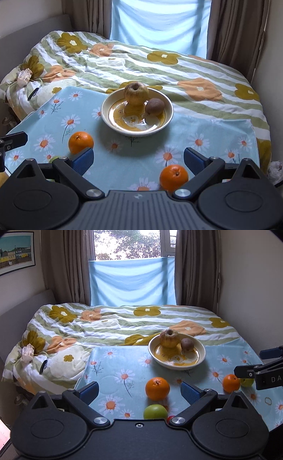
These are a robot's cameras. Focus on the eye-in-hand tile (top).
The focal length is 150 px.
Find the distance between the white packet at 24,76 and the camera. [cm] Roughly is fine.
85 centimetres
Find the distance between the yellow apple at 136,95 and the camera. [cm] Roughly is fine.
41 centimetres
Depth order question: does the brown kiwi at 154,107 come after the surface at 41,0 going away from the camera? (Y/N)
N
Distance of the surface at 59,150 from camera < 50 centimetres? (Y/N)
Y
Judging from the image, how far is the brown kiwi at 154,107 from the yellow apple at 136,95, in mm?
60 millimetres
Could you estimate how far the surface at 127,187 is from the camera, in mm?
282 millimetres
